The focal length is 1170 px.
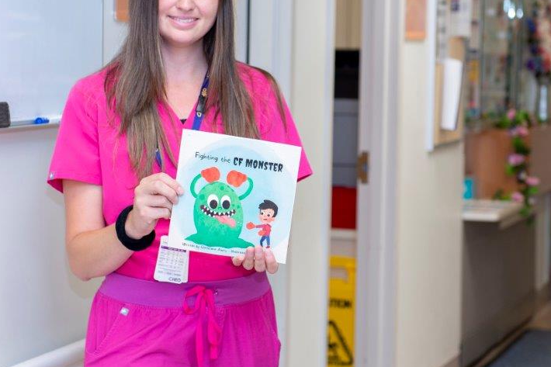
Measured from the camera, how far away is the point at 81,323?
8.70ft

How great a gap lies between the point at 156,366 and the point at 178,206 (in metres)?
0.31

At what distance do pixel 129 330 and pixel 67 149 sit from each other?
342 mm

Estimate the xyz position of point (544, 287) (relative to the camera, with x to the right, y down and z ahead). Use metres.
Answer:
(1.70, 0.66, 7.37)

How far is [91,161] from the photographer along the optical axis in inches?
82.2

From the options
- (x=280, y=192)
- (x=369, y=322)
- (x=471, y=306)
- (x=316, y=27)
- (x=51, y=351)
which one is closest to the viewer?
(x=280, y=192)

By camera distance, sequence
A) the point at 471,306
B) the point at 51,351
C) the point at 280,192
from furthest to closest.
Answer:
the point at 471,306
the point at 51,351
the point at 280,192

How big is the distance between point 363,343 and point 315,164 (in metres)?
1.14

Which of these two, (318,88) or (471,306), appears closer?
(318,88)

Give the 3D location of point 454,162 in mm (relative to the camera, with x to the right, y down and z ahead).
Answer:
(819, -96, 5344)

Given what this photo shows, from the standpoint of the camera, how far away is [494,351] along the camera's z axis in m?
6.11

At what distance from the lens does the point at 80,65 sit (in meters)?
2.56

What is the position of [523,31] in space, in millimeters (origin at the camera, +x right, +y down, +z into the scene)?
(1397, -857, 6553)

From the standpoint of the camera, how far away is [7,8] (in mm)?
2314

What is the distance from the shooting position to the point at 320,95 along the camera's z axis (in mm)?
3816

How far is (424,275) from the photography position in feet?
16.4

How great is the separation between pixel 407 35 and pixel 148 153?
269cm

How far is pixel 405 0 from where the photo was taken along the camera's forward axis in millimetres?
4604

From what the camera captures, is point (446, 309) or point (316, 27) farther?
point (446, 309)

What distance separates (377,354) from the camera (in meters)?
4.62

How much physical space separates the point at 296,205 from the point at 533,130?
2678mm

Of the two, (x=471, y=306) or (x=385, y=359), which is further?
(x=471, y=306)

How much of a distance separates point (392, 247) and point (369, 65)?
72 cm
